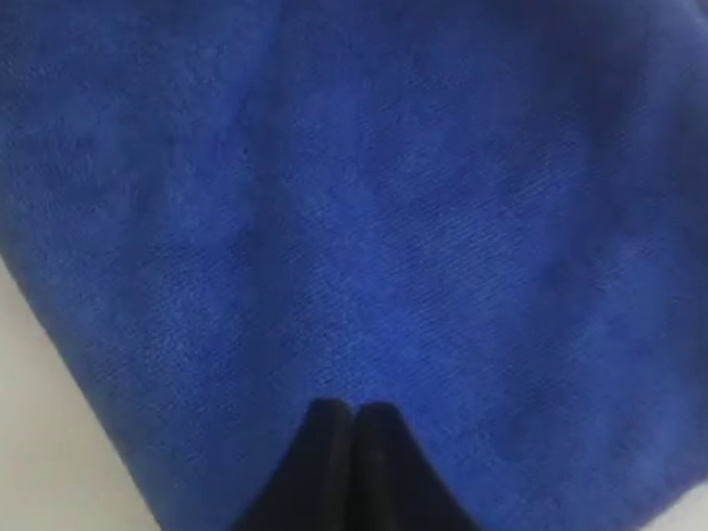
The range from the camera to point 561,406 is seventeen centimetres.
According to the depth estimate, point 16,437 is eighteen centimetres from the camera.
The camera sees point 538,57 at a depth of eighteen centimetres.
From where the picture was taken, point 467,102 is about eighteen centimetres away.
